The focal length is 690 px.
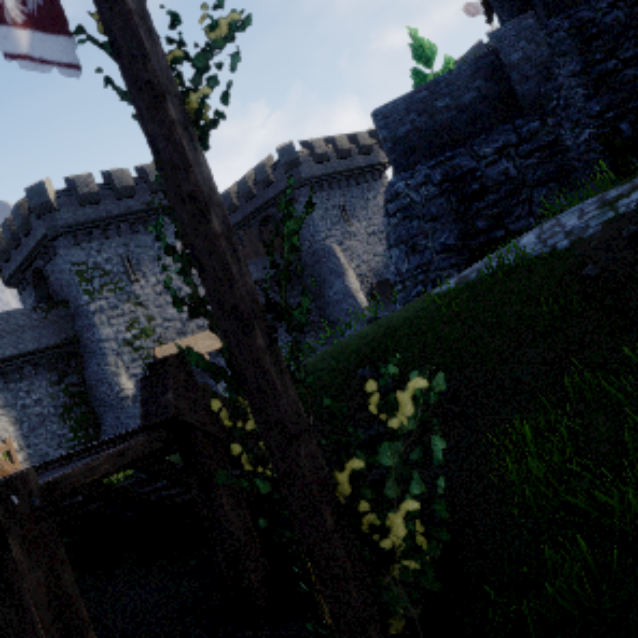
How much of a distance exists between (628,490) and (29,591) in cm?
476

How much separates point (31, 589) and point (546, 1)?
18.9m

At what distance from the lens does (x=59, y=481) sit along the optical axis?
4738 mm

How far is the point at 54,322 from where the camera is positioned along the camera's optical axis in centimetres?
3892

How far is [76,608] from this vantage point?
404 centimetres

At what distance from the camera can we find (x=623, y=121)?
1698 centimetres

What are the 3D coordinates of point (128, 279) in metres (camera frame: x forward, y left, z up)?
(41.13, 11.79, 2.38)

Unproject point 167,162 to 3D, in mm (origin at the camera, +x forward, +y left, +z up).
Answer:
(4877, 1105, 1112)

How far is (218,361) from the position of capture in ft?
143

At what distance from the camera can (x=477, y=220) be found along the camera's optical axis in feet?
57.6

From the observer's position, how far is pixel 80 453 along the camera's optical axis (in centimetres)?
683

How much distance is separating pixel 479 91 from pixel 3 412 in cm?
2879

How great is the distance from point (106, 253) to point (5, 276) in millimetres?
10250

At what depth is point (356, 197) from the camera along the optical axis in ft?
184

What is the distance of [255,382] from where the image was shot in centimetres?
482

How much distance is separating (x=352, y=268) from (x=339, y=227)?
3317 millimetres

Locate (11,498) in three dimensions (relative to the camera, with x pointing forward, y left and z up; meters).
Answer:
(3.86, 1.84, -1.08)

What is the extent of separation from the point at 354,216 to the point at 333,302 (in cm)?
754
